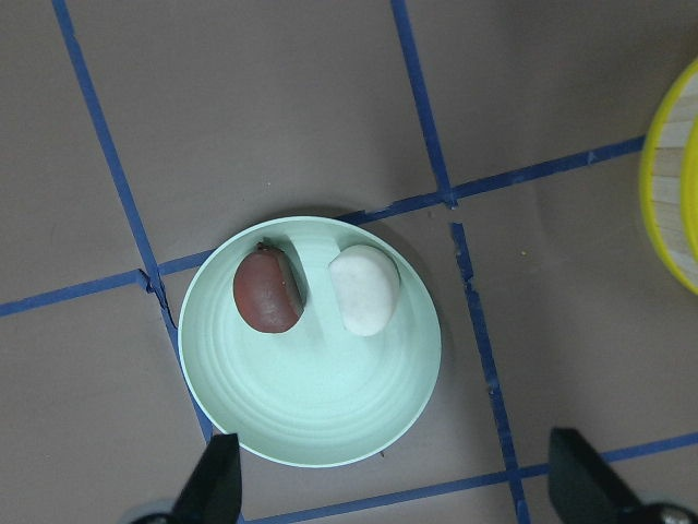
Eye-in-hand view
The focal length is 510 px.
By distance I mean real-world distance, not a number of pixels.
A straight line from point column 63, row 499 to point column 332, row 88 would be 431 millimetres long.
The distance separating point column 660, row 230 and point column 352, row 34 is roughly 262 millimetres.
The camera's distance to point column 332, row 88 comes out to 373 millimetres.
